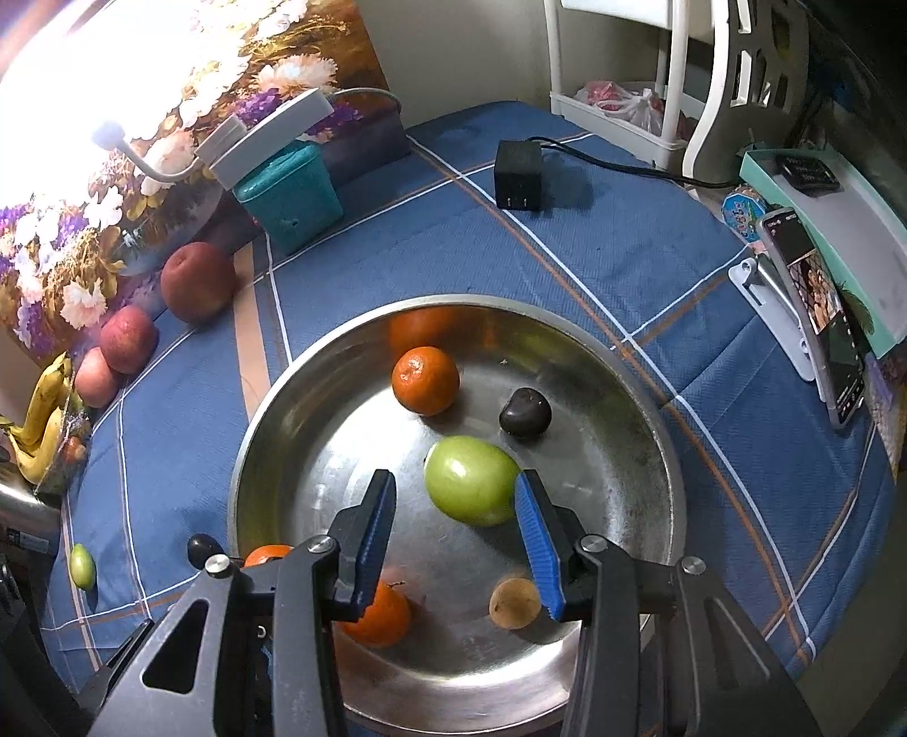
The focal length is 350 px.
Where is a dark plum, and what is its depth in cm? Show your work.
Position in the image: (525, 412)
Edges: (515, 437), (538, 391)
Span in the image = √((538 − 515)² + (437 − 391)²) = 51 px
True span ≈ 2.6 cm
Depth = focal length × true span / span in the image = 350 × 2.6 / 51 = 17.8 cm
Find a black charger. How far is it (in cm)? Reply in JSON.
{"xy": [517, 176], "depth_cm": 22.8}
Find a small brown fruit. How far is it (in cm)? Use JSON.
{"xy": [515, 602], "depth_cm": 13.4}
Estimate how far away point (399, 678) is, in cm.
13.6
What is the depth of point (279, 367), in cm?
23.2
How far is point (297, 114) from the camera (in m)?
0.200
